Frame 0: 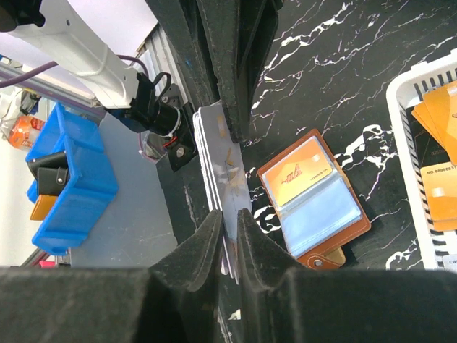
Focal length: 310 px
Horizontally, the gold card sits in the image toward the right.
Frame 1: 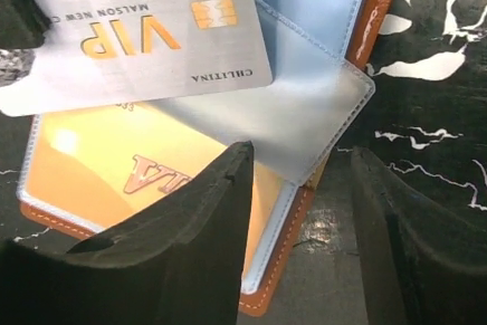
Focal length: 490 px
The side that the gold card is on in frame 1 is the left.
